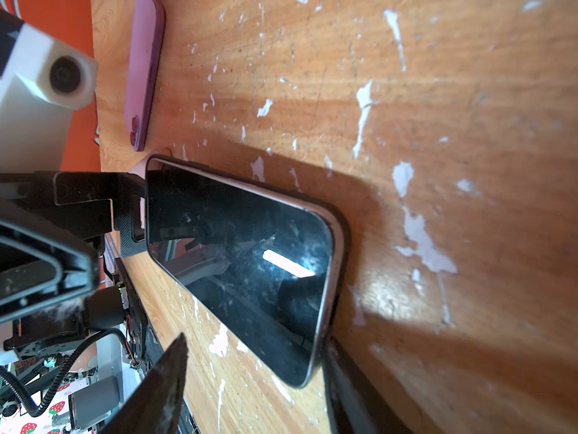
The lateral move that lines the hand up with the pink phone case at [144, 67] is 4.1 in left.
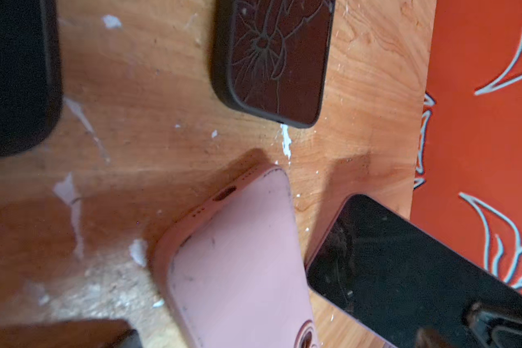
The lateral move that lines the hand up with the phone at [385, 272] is 2.9 in right.
